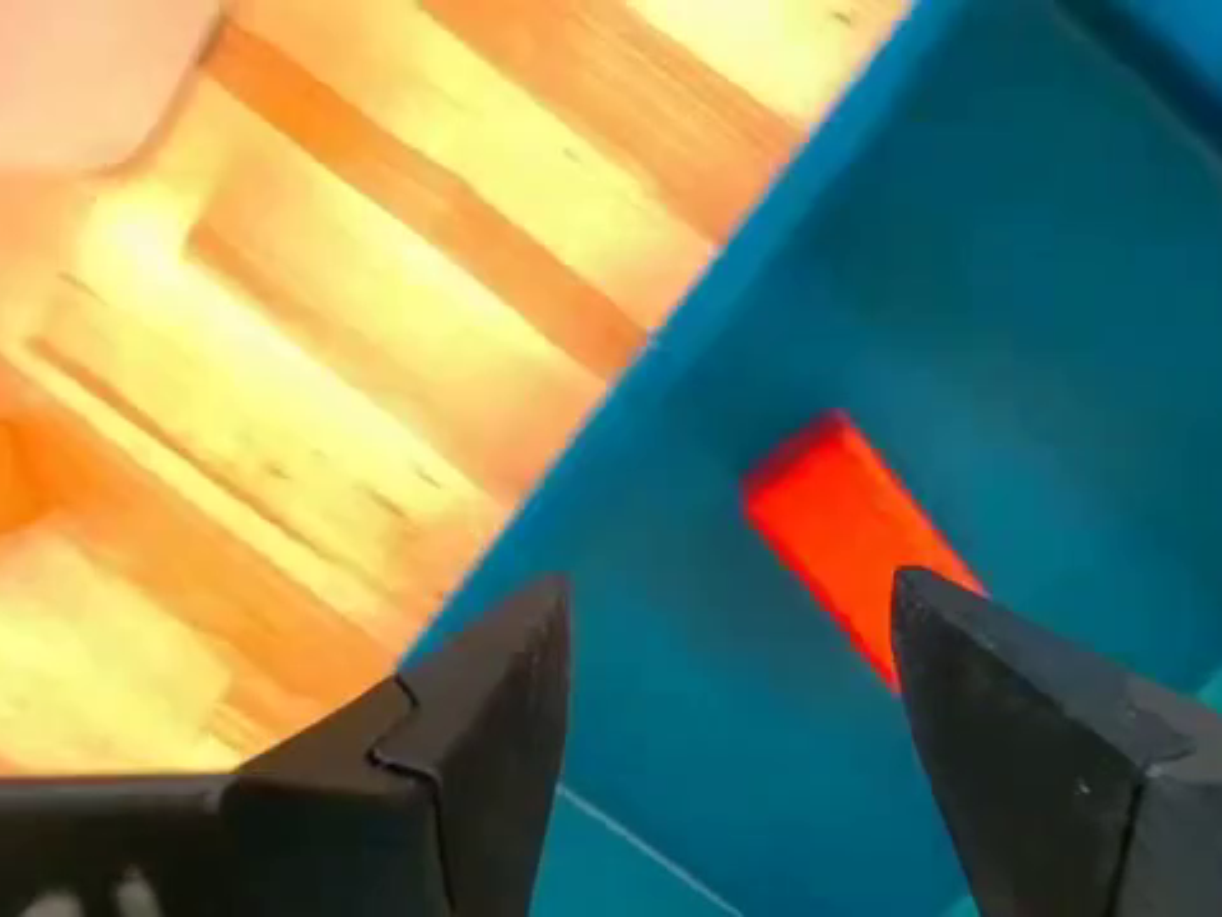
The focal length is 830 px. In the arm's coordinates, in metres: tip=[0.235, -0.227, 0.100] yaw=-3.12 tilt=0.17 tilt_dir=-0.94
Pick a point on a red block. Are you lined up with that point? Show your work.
Red block: at (846, 531)
Where the gripper would land: (746, 443)
Offset right in the image ~ 0.024 m
Offset up in the image ~ -0.014 m
Image right, in the arm's axes = (cos(yaw), sin(yaw)) = (cos(-3.12), sin(-3.12)) = (-1.000, -0.022)
Image up, in the arm's axes = (-sin(yaw), cos(yaw)) = (0.022, -1.000)
Move = offset right * image right + offset up * image up = 0.024 * (-1.000, -0.022) + (-0.014) * (0.022, -1.000) = (-0.024, 0.013) m
Goal = tip + move = (0.235, -0.227) + (-0.024, 0.013) = (0.211, -0.214) m
Length of the move = sqrt((-0.024)**2 + 0.013**2) = 0.027 m
Lined up (within 0.02 m)? 0.027 >= 0.02, so no
